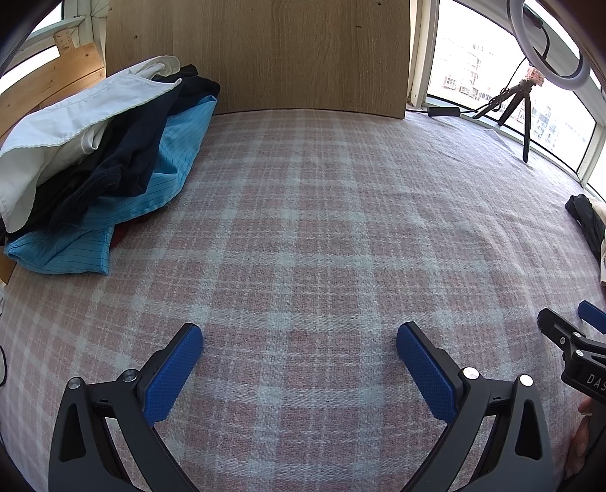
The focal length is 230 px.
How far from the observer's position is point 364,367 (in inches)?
3.78

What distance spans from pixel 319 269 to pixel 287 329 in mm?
39

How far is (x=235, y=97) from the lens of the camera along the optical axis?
0.302 meters

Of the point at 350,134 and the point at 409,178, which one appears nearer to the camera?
the point at 409,178

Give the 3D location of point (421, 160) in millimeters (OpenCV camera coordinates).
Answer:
(133, -102, 213)

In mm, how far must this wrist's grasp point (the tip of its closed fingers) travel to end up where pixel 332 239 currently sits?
51

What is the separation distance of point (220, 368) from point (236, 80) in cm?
38.1

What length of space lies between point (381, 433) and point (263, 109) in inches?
15.83

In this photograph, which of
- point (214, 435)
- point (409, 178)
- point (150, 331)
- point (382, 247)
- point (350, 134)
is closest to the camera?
point (214, 435)

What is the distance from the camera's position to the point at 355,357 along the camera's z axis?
0.326ft

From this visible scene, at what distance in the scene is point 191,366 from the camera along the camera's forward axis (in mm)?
88

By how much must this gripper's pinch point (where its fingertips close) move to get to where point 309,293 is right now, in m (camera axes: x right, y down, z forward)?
(0.006, -0.014, -0.008)

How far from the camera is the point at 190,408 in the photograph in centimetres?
8.4

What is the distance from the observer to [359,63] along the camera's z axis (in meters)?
0.252

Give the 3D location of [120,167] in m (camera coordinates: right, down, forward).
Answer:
(-0.106, -0.052, 0.101)

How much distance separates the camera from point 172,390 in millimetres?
69

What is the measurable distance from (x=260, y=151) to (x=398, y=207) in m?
0.147

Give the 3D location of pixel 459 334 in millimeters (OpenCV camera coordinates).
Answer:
(87, 43, 99)

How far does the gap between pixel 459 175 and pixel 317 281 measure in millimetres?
209

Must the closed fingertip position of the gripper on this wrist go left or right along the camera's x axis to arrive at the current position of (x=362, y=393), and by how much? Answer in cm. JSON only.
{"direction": "right", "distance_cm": 2.9}

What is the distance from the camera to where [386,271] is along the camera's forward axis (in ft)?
0.419

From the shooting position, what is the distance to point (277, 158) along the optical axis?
21.0 centimetres

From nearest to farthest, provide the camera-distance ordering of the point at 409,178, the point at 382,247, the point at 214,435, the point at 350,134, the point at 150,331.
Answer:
the point at 214,435
the point at 150,331
the point at 382,247
the point at 409,178
the point at 350,134

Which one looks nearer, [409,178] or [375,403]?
[375,403]

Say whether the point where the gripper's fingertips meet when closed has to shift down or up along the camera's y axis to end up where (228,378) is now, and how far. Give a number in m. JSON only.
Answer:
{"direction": "down", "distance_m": 0.024}

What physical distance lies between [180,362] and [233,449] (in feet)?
0.154

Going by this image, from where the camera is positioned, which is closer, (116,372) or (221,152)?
(116,372)
